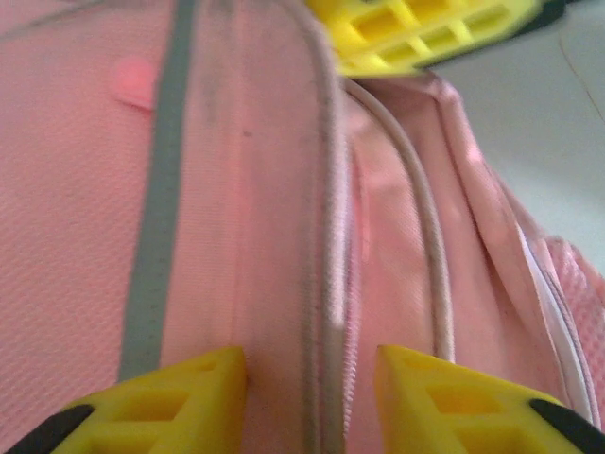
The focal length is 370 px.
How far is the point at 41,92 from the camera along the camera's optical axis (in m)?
0.099

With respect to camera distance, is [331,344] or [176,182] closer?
[331,344]

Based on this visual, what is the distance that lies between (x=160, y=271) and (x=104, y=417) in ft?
0.123

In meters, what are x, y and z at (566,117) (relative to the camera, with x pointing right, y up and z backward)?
(0.160, 0.066, -0.223)

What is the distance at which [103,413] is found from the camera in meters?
0.062

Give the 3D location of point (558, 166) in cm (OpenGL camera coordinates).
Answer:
(14.9, 3.5, -21.5)

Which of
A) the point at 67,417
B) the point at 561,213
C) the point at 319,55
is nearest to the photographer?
the point at 67,417

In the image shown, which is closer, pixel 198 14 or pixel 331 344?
pixel 331 344

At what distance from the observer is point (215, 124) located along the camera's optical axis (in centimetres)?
10.1

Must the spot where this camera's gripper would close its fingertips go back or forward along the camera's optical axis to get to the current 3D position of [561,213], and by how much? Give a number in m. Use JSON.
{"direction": "forward", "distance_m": 0.115}

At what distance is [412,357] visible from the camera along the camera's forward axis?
0.268ft

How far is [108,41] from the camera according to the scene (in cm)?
10.5

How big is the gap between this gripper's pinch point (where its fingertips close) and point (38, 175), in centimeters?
8.4

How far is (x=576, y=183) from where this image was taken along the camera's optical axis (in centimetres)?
21.3

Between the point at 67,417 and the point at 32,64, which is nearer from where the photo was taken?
the point at 67,417

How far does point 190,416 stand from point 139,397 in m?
0.015

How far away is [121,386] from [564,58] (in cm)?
29.2

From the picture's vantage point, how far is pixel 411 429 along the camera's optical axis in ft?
0.212

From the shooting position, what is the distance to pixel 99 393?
6.8 cm

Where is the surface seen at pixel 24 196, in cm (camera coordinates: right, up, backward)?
(-7.0, 0.8, -9.3)

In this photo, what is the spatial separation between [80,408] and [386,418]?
0.062m

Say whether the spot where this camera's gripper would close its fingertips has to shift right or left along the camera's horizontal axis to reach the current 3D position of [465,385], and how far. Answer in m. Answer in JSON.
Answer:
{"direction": "right", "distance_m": 0.030}

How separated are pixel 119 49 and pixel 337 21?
63mm

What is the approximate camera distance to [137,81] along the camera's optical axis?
0.335 ft

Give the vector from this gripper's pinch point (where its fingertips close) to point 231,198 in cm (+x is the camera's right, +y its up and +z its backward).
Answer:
(-2.0, 4.2, -0.3)

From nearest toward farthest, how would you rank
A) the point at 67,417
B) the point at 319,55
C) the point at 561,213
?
the point at 67,417, the point at 319,55, the point at 561,213
